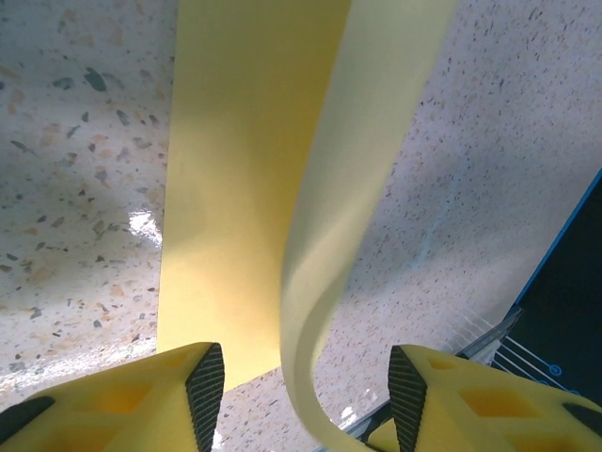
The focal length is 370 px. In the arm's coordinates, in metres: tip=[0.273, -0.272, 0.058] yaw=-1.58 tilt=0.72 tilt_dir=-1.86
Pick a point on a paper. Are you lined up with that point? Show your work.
Paper: at (256, 60)
Where the gripper would land if lowered straight down: (212, 259)
Gap right in the picture ≈ 0.022 m
Gap up in the picture ≈ 0.059 m
Picture right, in the arm's axes = (cos(yaw), sin(yaw)) = (cos(-1.58), sin(-1.58)) = (-0.009, -1.000)
Picture up, in the arm's axes = (-sin(yaw), cos(yaw)) = (1.000, -0.009)
Move = gap right × picture right + gap up × picture up = 0.022 × (-0.009, -1.000) + 0.059 × (1.000, -0.009) = (0.059, -0.023) m
Target = tip + move = (0.273, -0.272) + (0.059, -0.023) = (0.332, -0.295) m
Length of the move = √(0.059² + (-0.023)²) = 0.063 m
Lined up (within 0.02 m)? 0.063 ≥ 0.02, so no
